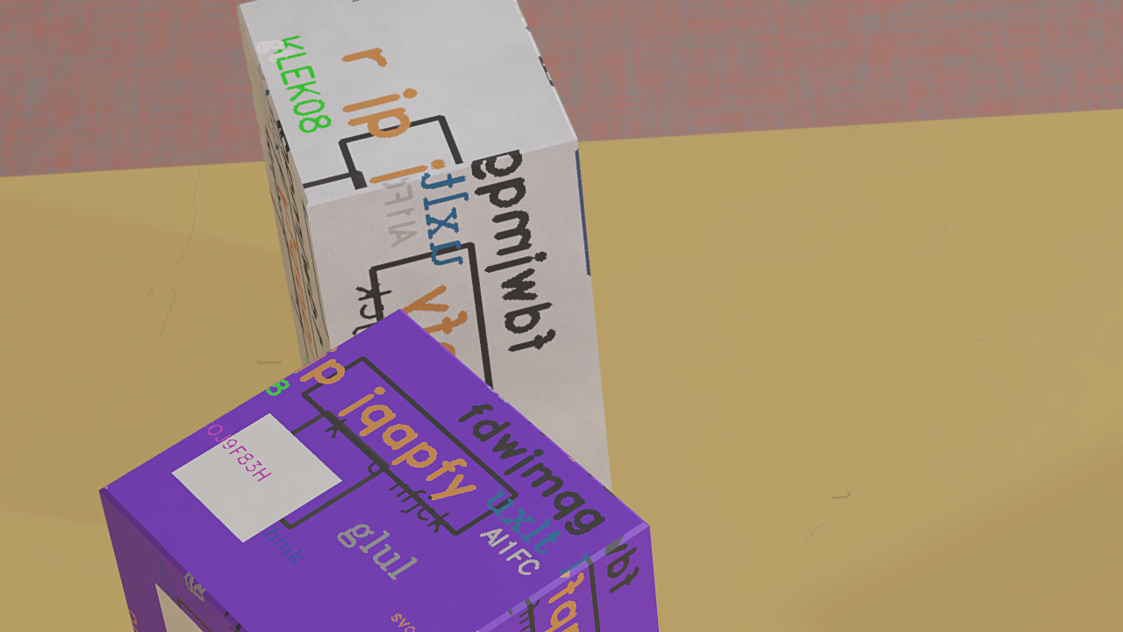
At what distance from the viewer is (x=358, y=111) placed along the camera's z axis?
0.80 metres

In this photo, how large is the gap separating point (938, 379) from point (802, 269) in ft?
0.18

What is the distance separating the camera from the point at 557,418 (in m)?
0.85

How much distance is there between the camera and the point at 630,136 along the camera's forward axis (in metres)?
2.21

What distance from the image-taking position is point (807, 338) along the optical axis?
0.91 meters

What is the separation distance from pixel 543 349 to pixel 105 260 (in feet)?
0.57

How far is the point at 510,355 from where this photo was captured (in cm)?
83.1

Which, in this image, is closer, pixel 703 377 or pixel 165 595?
pixel 165 595

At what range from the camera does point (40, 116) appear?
2.27m

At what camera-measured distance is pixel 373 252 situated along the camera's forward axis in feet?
2.61

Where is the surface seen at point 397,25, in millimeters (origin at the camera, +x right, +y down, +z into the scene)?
(-39, -68, 822)

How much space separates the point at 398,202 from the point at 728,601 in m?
0.14

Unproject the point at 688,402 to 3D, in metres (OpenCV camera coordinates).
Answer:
(0.033, 0.022, 0.900)

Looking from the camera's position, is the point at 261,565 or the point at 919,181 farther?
the point at 919,181

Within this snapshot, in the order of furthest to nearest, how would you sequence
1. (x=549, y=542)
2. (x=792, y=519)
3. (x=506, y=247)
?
(x=792, y=519), (x=506, y=247), (x=549, y=542)

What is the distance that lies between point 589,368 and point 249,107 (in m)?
1.44

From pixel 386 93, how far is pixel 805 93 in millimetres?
1438

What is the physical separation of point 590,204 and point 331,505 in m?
0.37

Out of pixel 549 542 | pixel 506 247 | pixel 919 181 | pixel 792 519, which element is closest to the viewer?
pixel 549 542

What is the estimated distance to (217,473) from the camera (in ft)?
1.98

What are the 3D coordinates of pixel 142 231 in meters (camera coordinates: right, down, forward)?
(-0.115, -0.023, 0.962)

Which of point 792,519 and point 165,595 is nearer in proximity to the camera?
point 165,595

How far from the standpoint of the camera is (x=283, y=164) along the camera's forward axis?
81.3cm
